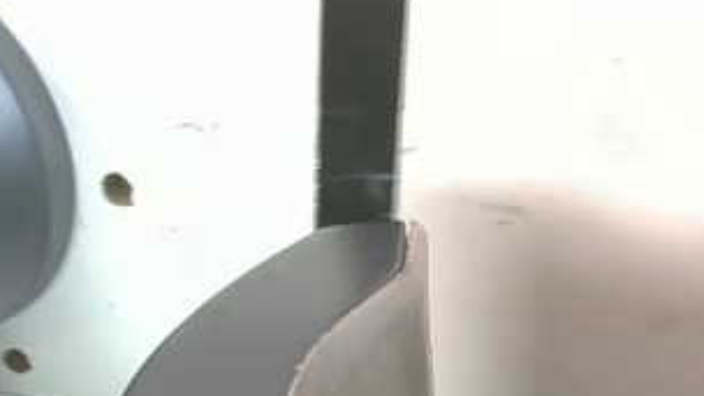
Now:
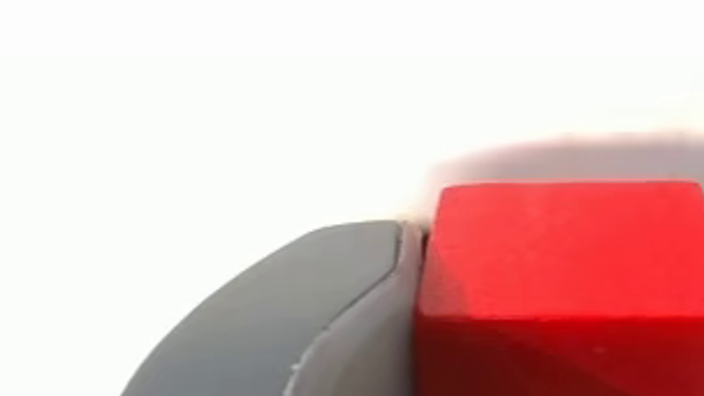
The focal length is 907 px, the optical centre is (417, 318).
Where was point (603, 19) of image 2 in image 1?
out of view
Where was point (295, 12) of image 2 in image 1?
out of view
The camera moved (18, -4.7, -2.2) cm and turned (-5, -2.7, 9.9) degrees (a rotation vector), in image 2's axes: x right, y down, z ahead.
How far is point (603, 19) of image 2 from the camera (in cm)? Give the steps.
In image 1: out of view, so can't triangulate
Depth by eye ≈ 16.2 cm
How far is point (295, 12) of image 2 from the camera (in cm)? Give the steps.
In image 1: out of view, so can't triangulate
Depth by eye ≈ 16.9 cm
